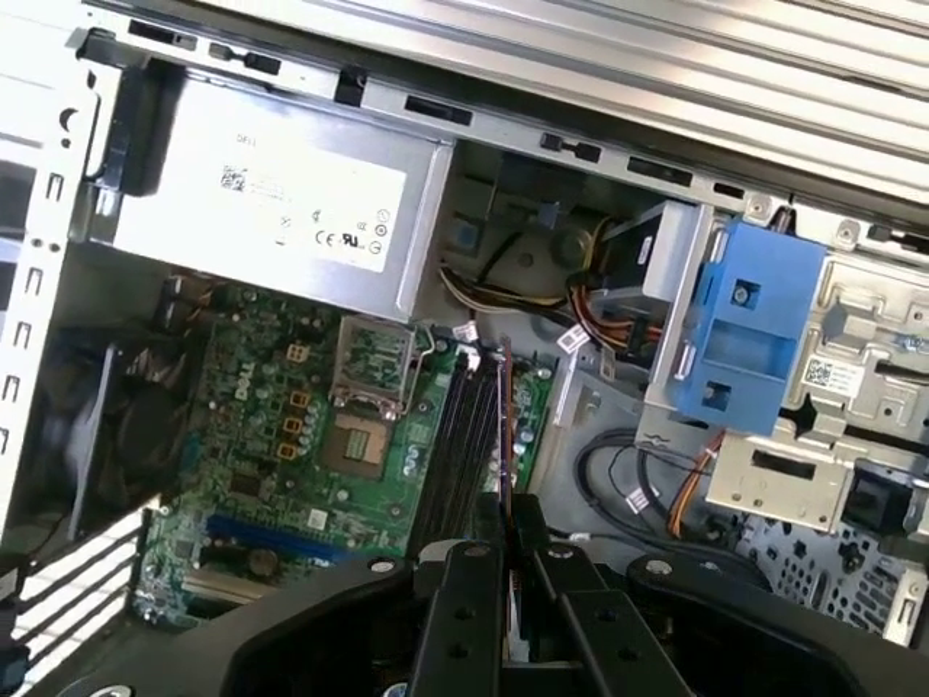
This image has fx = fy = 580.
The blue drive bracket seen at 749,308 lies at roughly 0.234 metres from the camera.
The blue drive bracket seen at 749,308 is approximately 0.045 metres in width.
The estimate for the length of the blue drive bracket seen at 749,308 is 0.082 metres.
